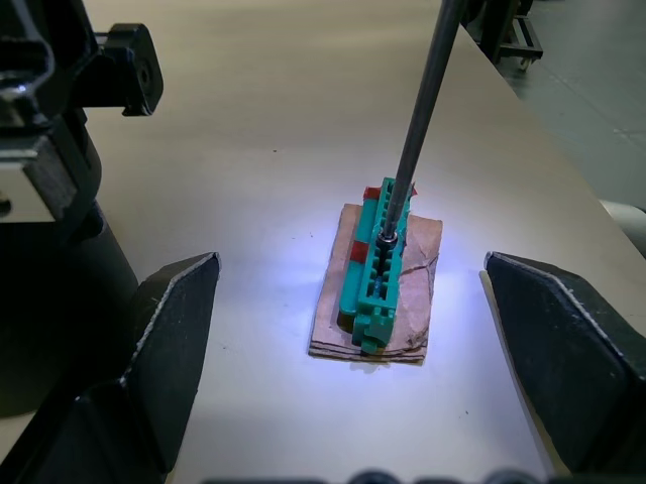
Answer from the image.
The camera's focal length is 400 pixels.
The range from the camera to the spot at pixel (x=437, y=211) is 12.7 cm.
The z-distance from the camera to the spot at pixel (x=286, y=414) is 8.5 cm.
The camera is separated from the spot at pixel (x=589, y=257) by 11.5 cm.
The distance from the camera to the spot at pixel (x=595, y=365) is 6.3 cm.
